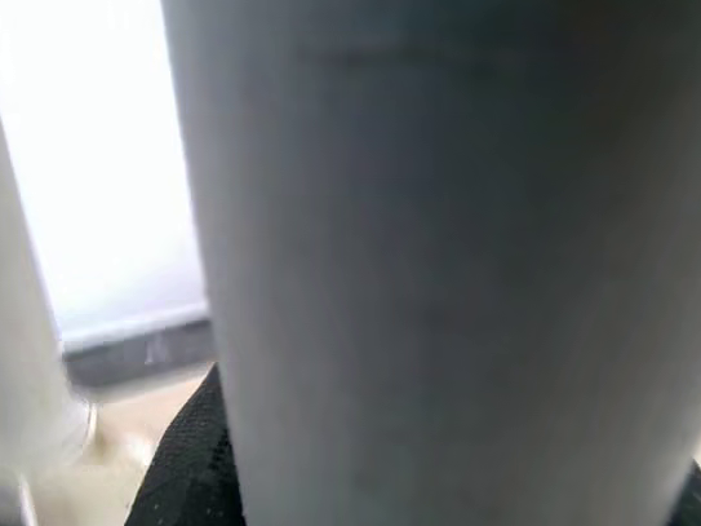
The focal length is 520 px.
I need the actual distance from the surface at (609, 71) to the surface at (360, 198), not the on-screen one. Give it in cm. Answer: about 4.1 cm
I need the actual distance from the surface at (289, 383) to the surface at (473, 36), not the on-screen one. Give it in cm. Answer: about 6.6 cm
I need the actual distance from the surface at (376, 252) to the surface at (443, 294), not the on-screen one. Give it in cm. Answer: about 1.4 cm
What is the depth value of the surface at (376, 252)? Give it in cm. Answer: about 9.1 cm
